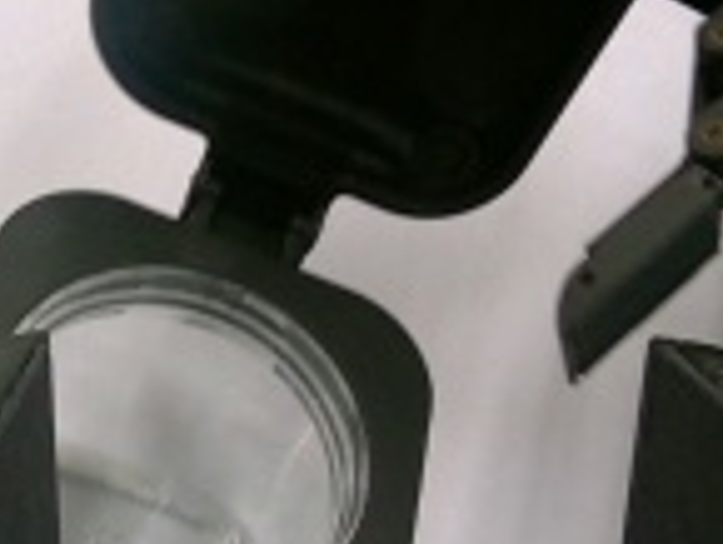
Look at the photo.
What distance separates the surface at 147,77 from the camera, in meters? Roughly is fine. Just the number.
0.17
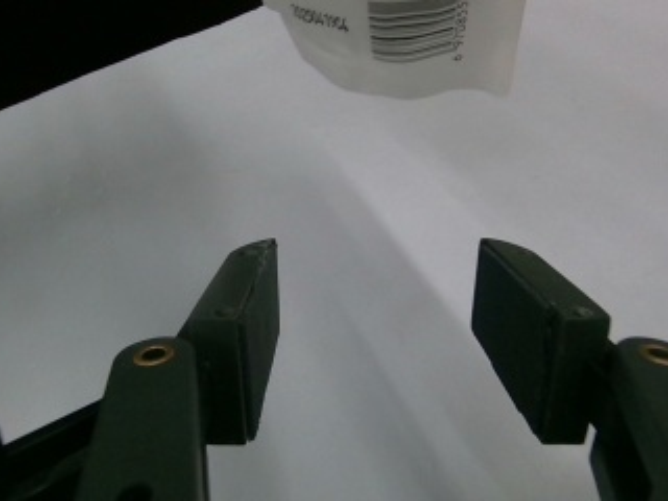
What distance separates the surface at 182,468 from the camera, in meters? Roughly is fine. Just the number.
0.05
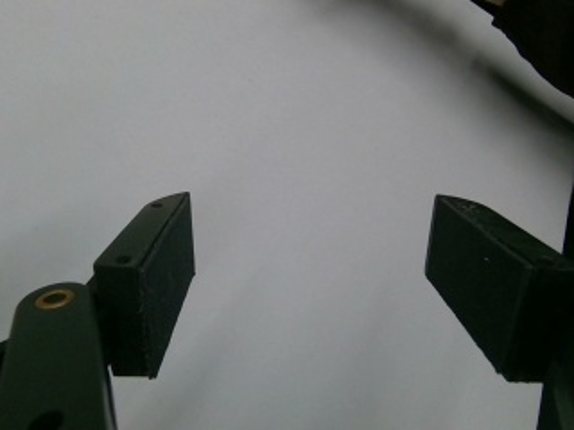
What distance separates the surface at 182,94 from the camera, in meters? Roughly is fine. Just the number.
0.24
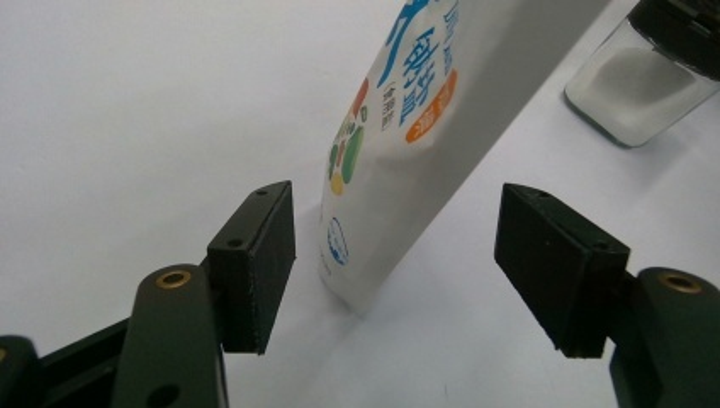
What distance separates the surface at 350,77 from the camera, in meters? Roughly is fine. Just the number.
0.25
